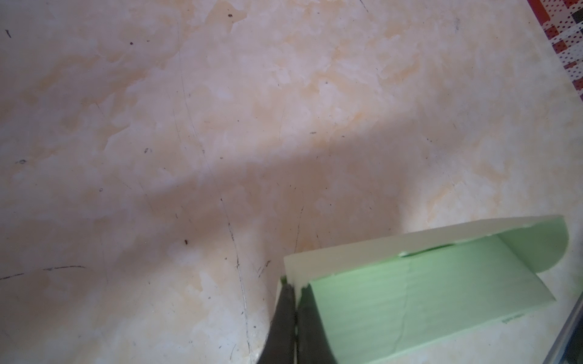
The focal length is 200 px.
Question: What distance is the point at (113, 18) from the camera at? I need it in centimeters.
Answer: 17.8 cm

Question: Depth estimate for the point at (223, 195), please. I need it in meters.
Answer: 0.180 m

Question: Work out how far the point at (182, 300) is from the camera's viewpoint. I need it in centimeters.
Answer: 16.0 cm

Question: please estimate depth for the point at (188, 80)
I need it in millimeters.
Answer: 187 mm

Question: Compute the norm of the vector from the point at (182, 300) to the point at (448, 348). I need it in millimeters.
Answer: 269 mm

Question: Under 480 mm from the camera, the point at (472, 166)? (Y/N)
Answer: Y

